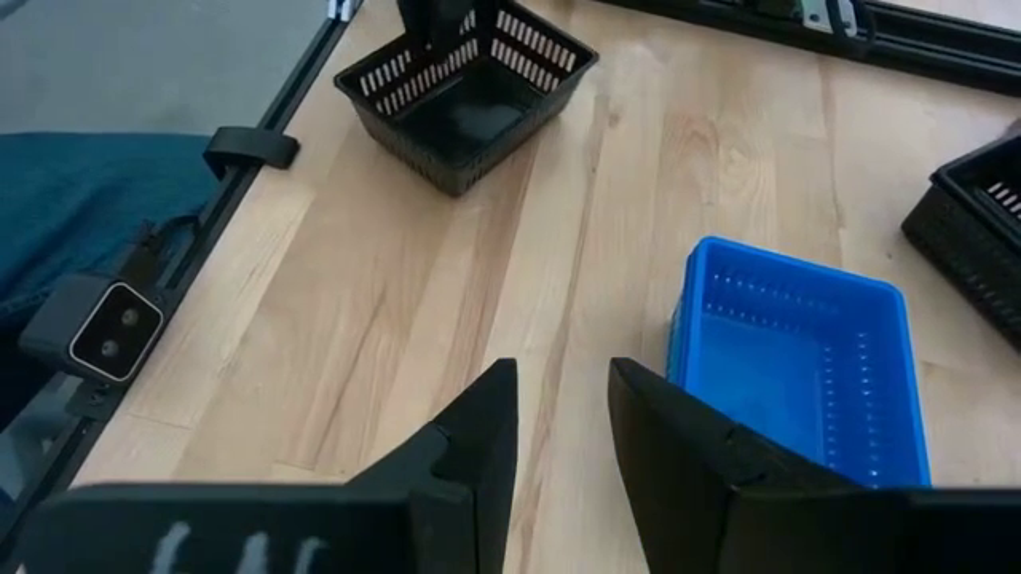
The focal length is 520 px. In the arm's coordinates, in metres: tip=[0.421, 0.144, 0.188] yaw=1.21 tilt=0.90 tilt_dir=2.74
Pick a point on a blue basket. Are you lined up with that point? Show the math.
Blue basket: pixel (788, 332)
Spot straight below the gripper: (516, 508)
Error right in the image ~ 0.169 m
Error up in the image ~ 0.101 m
Image right, in the arm's axes = (cos(yaw), sin(yaw)) = (cos(1.21), sin(1.21)) = (0.353, 0.936)
Image up, in the arm's axes = (-sin(yaw), cos(yaw)) = (-0.936, 0.353)
Move = error right * image right + error up * image up = 0.169 * (0.353, 0.936) + 0.101 * (-0.936, 0.353) = (-0.035, 0.194) m
Goal = tip + move = (0.421, 0.144) + (-0.035, 0.194) = (0.386, 0.338) m
Distance to move = sqrt((-0.035)**2 + 0.194**2) = 0.197 m
Lined up (within 0.02 m)? 0.197 >= 0.02, so no
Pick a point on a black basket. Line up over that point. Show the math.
Black basket: pixel (452, 109)
Spot straight below the gripper: (516, 508)
Error right in the image ~ -0.051 m
Error up in the image ~ 0.286 m
Image right, in the arm's axes = (cos(yaw), sin(yaw)) = (cos(1.21), sin(1.21)) = (0.353, 0.936)
Image up, in the arm's axes = (-sin(yaw), cos(yaw)) = (-0.936, 0.353)
Move = error right * image right + error up * image up = -0.051 * (0.353, 0.936) + 0.286 * (-0.936, 0.353) = (-0.286, 0.053) m
Goal = tip + move = (0.421, 0.144) + (-0.286, 0.053) = (0.135, 0.197) m
Distance to move = sqrt((-0.286)**2 + 0.053**2) = 0.291 m
Lined up to begin with (within 0.02 m)? 0.291 >= 0.02, so no
